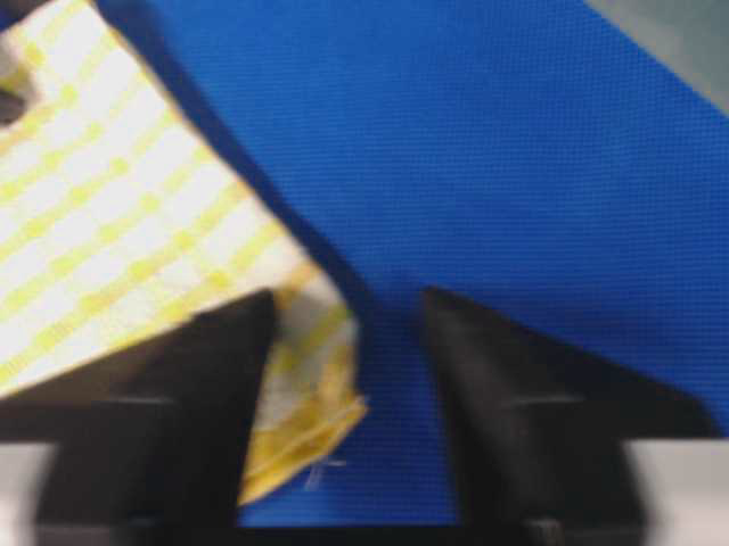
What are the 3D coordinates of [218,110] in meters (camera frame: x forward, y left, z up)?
(0.198, 0.038, 0.046)

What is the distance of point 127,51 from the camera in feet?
0.637

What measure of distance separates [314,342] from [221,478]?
5.6 cm

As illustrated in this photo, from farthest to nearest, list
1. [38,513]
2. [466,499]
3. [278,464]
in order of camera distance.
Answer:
1. [278,464]
2. [466,499]
3. [38,513]

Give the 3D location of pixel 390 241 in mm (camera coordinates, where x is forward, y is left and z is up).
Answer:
(181, -7, 10)

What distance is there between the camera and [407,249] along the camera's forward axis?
0.180m

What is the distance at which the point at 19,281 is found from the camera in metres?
0.184

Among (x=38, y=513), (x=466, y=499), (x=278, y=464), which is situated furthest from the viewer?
(x=278, y=464)

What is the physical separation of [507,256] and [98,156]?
0.108m

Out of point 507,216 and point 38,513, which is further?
point 507,216

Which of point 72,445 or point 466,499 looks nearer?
point 72,445

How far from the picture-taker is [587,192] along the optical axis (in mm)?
178

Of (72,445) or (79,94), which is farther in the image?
(79,94)

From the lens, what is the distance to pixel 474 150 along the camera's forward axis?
0.185 metres

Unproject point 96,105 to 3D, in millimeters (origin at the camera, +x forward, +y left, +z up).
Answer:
(196, 70, 47)

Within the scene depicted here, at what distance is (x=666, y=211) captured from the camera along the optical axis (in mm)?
174

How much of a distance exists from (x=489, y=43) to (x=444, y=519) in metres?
0.119

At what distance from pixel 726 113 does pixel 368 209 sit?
3.50 inches

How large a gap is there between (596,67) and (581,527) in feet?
0.454

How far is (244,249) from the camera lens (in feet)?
0.584

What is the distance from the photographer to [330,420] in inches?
6.37

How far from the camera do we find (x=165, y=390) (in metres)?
0.090

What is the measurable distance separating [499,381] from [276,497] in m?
0.089
